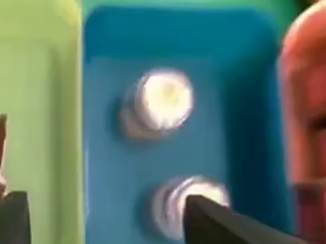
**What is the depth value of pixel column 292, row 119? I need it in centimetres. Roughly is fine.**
34 centimetres

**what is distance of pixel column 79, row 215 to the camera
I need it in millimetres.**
243 millimetres

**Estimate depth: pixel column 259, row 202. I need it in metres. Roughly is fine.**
0.32 metres

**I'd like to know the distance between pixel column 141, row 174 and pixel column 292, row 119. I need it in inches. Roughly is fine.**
5 inches

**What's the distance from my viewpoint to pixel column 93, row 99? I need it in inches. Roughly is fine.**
12 inches

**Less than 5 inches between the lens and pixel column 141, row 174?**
no

